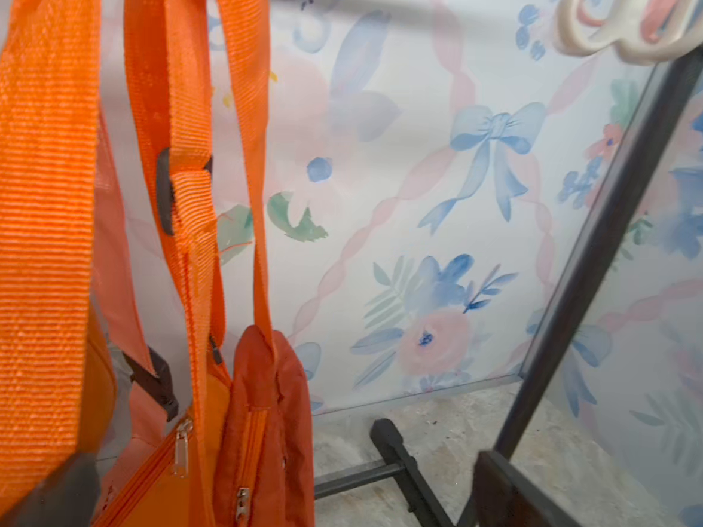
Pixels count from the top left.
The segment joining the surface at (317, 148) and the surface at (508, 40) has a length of 0.25 meters.
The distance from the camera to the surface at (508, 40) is 0.48 meters.
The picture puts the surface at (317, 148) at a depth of 0.42 meters.
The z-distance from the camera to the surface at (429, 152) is 0.50 meters.
